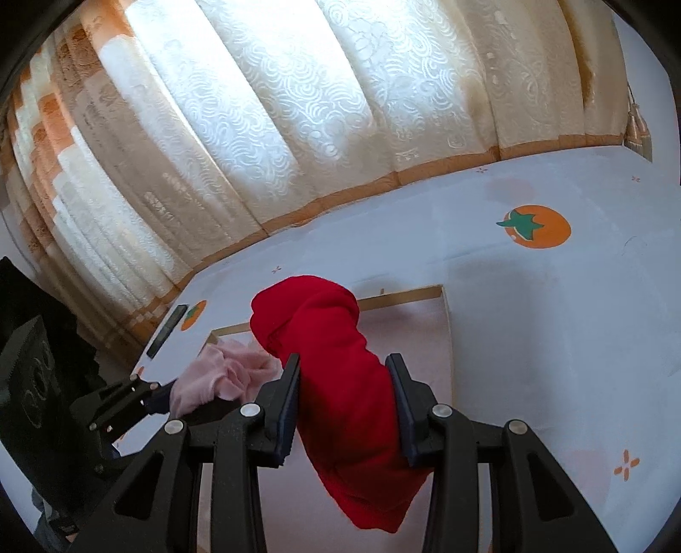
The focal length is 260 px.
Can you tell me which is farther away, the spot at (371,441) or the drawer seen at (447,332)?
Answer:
the drawer seen at (447,332)
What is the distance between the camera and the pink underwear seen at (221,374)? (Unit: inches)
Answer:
roughly 5.5 in
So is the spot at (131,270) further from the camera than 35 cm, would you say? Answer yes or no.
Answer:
yes
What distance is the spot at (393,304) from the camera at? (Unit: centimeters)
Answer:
roughly 22.8 cm
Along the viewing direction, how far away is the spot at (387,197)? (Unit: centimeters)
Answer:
roughly 43.2 cm
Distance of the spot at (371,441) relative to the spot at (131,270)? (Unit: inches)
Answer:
roughly 37.9 in
